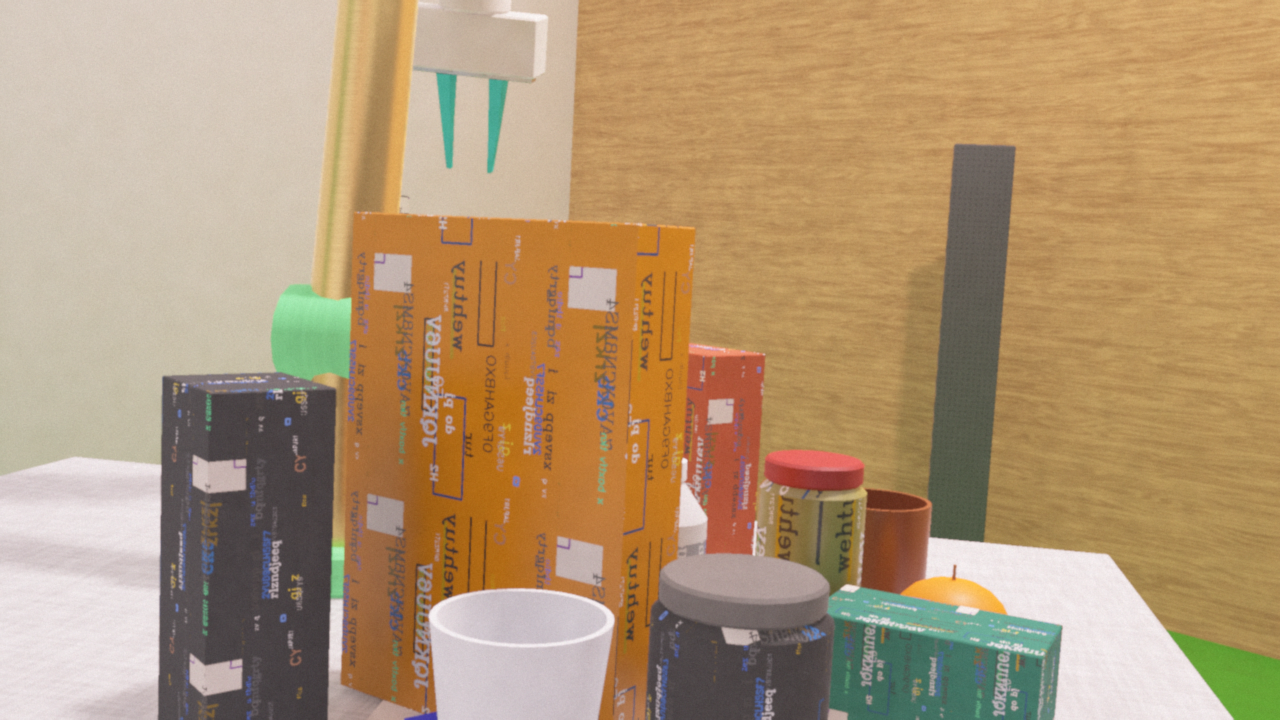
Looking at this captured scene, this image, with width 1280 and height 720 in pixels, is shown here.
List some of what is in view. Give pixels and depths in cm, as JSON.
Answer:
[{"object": "jar", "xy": [739, 641], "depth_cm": 54.3}]

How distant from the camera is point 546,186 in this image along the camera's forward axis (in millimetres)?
4697

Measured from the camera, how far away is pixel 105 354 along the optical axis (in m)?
3.61

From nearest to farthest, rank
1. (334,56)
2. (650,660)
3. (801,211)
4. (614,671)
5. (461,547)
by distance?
(650,660) → (614,671) → (461,547) → (334,56) → (801,211)

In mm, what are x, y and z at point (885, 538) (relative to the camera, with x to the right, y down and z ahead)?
(173, 126, 850)

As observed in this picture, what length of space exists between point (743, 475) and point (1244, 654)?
2537mm

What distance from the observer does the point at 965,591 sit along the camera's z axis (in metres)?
0.76

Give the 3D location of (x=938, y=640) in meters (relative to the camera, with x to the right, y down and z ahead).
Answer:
(0.164, 0.154, 0.659)

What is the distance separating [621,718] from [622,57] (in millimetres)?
4129

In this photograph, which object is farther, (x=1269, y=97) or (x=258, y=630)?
(x=1269, y=97)

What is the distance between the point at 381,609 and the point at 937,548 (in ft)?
2.09

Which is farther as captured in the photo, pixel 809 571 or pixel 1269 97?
pixel 1269 97

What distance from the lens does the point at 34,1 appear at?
3369 millimetres

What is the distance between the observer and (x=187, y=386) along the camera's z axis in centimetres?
60.3

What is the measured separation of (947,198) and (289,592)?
3.18m

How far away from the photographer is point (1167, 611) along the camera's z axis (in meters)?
3.12

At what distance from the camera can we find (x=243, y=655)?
0.60 m

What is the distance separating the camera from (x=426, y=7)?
115.2cm
